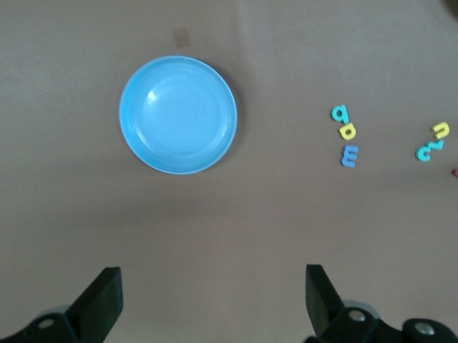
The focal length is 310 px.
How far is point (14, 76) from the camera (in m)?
0.54
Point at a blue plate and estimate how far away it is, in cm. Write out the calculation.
Pixel: (178, 114)
Endpoints: (119, 115), (237, 115)
Span in the image = 237 - 119 = 118 px
True span ≈ 19.8 cm
Depth = focal length · true span / span in the image = 310 · 19.8 / 118 = 52.0 cm
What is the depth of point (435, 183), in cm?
55.9
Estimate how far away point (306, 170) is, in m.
0.56
